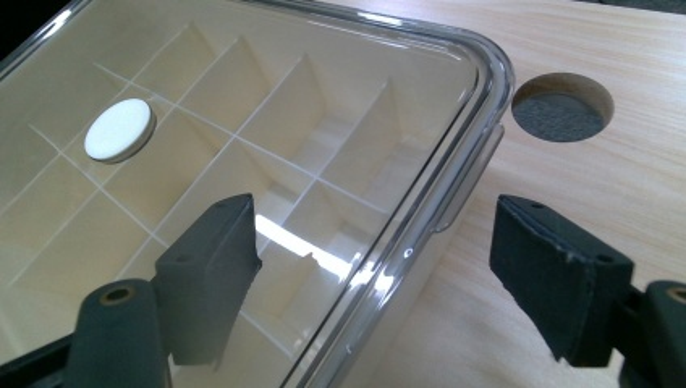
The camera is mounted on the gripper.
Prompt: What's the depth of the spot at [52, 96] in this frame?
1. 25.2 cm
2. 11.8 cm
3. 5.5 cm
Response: 1

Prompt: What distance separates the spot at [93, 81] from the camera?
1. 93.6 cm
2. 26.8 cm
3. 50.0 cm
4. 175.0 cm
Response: 2

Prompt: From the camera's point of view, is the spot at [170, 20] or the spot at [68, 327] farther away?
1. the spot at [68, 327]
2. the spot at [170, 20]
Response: 2

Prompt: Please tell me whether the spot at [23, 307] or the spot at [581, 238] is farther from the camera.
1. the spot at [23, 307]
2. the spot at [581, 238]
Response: 1

